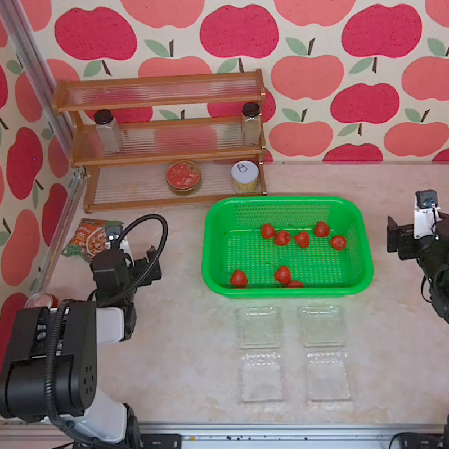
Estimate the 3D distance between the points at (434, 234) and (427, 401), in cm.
36.4
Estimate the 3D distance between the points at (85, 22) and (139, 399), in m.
0.831
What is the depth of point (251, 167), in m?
1.131
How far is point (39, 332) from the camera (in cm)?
52.5
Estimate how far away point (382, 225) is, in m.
1.103
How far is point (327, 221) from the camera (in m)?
1.057
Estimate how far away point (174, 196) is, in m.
1.148
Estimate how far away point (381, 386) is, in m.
0.834
